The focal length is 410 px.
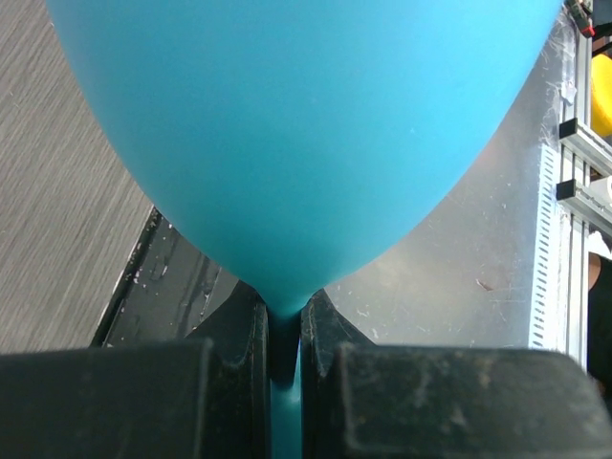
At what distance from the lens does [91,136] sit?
321 mm

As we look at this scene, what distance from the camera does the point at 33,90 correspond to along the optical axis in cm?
30.8

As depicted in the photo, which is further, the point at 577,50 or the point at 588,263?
the point at 577,50

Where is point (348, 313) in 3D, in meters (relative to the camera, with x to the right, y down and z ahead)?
(0.041, 0.081, 0.400)

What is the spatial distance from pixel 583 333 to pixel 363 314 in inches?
15.09

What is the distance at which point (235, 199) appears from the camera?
75 mm

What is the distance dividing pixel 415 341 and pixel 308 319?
36.7 cm

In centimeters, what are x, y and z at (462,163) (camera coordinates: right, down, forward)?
(2.9, -1.3, 7.8)

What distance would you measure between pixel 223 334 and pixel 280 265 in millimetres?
19

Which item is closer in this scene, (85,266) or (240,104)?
(240,104)

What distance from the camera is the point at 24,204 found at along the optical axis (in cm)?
28.9

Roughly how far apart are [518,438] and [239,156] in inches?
2.15

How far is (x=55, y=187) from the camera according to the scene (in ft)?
0.990

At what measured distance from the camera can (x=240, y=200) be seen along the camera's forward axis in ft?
0.248

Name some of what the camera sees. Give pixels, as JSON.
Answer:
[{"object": "blue wine glass", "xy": [304, 124]}]

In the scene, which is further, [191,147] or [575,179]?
[575,179]

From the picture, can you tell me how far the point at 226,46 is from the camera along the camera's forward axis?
0.059 meters

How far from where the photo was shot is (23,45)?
1.018 ft
